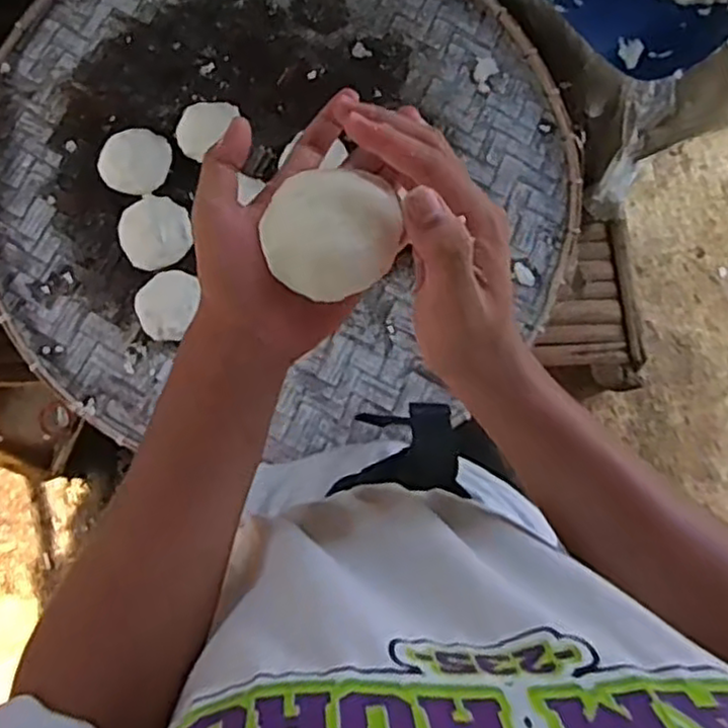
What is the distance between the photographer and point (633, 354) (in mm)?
1098

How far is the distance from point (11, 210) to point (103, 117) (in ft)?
0.509

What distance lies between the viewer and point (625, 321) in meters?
1.106

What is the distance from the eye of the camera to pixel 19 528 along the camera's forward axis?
1.355 m

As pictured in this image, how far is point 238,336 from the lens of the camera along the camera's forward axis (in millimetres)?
376

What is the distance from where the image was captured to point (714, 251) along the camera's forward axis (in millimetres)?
1639

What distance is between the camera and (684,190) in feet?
5.259

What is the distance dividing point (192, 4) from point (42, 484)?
0.931 m

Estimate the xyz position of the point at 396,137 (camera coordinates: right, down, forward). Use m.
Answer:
(0.015, -0.113, 0.330)

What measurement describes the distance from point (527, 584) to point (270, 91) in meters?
0.662

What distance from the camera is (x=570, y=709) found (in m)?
0.257

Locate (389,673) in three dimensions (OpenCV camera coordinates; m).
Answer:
(0.005, 0.098, 0.267)

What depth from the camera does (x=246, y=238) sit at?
0.369m

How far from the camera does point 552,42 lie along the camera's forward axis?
922mm

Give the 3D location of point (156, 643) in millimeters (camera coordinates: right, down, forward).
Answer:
(-108, 133, 379)
